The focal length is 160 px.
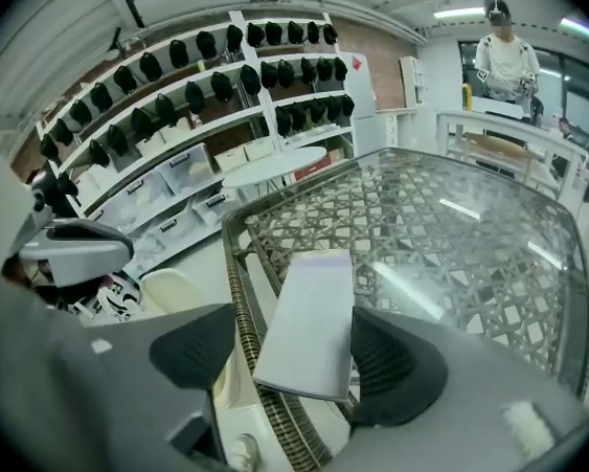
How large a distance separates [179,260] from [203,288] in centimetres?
68.1

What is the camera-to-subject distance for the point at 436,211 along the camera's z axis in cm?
21.9

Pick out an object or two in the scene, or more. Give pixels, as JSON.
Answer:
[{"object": "packet", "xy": [309, 323]}]

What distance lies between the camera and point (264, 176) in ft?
1.764

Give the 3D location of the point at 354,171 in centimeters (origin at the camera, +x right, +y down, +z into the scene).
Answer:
(17.6, -19.1, 42.9)

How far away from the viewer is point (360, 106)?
1502 mm

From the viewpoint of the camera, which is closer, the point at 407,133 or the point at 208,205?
the point at 208,205

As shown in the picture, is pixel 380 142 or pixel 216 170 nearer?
pixel 216 170

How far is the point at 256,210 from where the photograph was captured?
38.7cm

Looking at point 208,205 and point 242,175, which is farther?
point 208,205

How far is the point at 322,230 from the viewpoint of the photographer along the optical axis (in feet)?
0.874

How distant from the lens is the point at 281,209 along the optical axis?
361mm

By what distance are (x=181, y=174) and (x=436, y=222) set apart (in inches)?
58.62

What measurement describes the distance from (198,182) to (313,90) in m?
1.915

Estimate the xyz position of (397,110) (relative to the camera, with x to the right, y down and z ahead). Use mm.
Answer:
(1620, -1976, 1818)

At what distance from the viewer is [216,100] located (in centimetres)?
132.5

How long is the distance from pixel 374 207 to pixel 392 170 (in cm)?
20.0

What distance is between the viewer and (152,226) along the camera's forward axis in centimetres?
116.0
